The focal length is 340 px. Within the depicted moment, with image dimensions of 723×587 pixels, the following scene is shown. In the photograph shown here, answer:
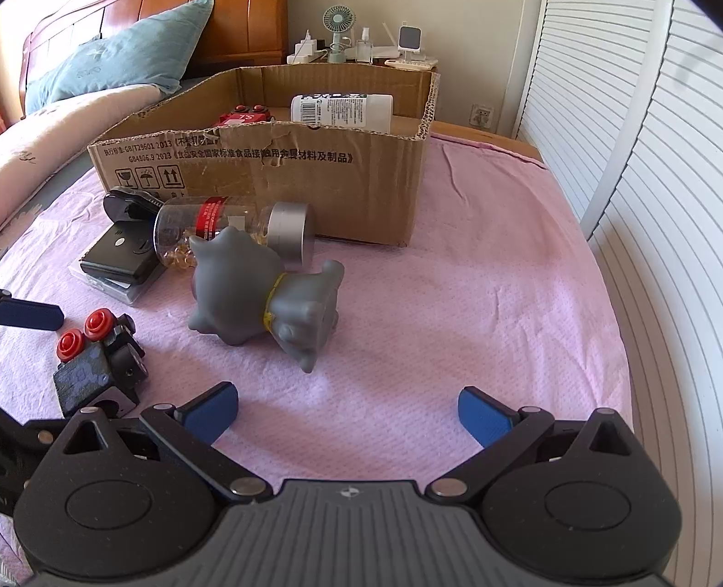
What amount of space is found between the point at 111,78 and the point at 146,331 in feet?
3.66

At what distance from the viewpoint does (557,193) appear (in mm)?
293

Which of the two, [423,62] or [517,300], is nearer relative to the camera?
[517,300]

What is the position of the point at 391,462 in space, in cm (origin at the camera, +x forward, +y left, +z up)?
(13.1, -1.3, -7.1)

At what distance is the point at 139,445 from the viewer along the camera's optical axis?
72 mm

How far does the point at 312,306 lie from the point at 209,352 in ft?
0.23

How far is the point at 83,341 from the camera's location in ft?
0.43

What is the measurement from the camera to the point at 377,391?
0.505ft

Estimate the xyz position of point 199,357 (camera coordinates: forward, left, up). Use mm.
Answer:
(159, 83, -32)

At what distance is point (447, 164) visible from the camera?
1.015ft

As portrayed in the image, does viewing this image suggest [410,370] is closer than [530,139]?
Yes

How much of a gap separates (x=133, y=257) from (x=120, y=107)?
80.5cm

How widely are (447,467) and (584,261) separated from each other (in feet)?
0.63

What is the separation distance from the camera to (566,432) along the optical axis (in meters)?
0.08

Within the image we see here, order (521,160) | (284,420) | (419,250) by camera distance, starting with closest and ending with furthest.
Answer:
(284,420) < (419,250) < (521,160)

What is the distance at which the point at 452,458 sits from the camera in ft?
0.43

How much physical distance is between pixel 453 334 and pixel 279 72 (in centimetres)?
37.2

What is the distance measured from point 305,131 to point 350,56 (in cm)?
102.8

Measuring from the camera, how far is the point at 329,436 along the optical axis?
138 millimetres

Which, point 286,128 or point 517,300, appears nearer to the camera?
point 286,128

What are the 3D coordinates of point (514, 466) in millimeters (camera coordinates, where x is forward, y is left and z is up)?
(64, -35, -38)

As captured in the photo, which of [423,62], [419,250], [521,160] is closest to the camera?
[419,250]

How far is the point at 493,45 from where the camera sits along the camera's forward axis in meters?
0.91
